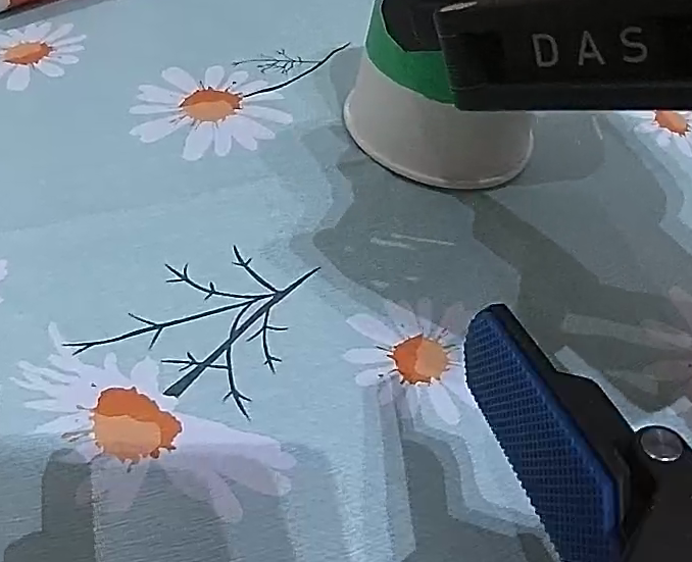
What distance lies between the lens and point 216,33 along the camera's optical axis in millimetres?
267

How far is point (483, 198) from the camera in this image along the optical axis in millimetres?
210

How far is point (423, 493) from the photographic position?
14.2cm

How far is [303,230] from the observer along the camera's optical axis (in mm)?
193

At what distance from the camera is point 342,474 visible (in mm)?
143

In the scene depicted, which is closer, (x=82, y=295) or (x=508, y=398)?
(x=508, y=398)

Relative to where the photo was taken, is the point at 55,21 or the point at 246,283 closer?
the point at 246,283

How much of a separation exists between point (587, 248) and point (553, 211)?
1.9 centimetres

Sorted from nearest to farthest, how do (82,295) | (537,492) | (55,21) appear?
(537,492)
(82,295)
(55,21)

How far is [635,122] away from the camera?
0.25 meters

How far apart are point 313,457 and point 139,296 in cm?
6.7

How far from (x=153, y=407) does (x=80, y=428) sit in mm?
19

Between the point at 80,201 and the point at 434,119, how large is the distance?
118 millimetres

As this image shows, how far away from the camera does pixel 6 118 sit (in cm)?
21.1

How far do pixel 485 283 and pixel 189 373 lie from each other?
0.09 m

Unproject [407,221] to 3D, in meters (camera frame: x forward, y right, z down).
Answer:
(0.200, 0.020, -0.018)

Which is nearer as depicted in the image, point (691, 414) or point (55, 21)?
point (691, 414)

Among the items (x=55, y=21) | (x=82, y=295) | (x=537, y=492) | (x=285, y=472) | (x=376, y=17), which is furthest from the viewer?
(x=55, y=21)

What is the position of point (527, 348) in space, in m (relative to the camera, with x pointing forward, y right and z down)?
(0.106, 0.031, 0.013)

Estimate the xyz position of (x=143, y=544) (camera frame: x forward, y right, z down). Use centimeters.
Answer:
(12.5, -4.0, 6.0)

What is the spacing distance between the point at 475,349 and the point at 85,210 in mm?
130

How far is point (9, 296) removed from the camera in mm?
161

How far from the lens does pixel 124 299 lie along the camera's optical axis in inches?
6.58
